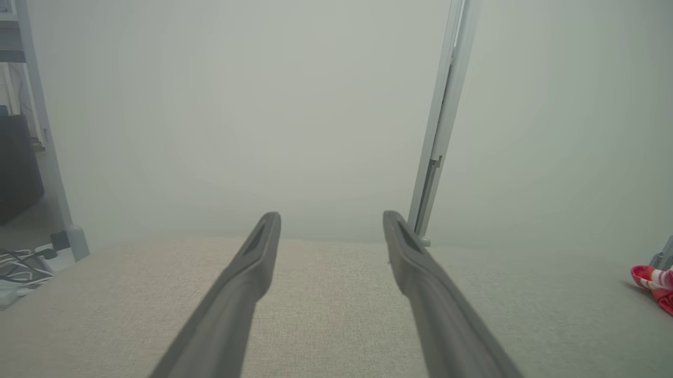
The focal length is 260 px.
Input: In terms of distance from the camera, does pixel (x=408, y=135) exceed pixel (x=404, y=354)? Return JSON.
Output: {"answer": true}
Input: In terms of distance from the camera, does pixel (x=499, y=58) exceed pixel (x=398, y=308)? Return JSON.
Output: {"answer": true}
Input: In terms of distance from the camera, does pixel (x=525, y=96) exceed pixel (x=226, y=286)? Return JSON.
Output: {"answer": true}
Input: Judging from the image, how far is pixel (x=611, y=32) from pixel (x=525, y=96), in centimetres? Return JSON.
Output: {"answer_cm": 26.4}
Input: What depth would a depth sensor at the camera report for pixel (x=611, y=32), in centimetres? Return JSON.
Output: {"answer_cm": 60.1}
Input: Compute the norm of the vector from pixel (x=226, y=286) to pixel (x=408, y=135). [centimetres] Return JSON.
Output: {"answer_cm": 65.8}
